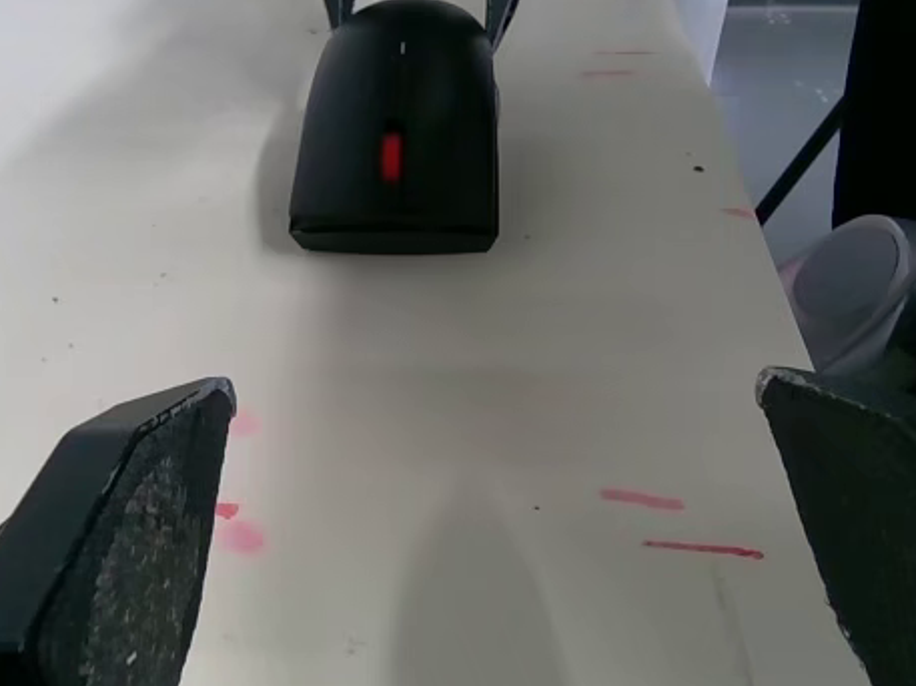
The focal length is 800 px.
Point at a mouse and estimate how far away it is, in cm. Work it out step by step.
Location: (397, 149)
Edges: (303, 126), (496, 126)
Size in pixels = 496 - 303 = 193 px
Real size ~ 5.7 cm
Depth = focal length * real size / size in pixels = 800 * 5.7 / 193 = 23.6 cm
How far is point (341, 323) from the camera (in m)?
0.21
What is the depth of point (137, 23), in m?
0.36
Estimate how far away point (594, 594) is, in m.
0.15
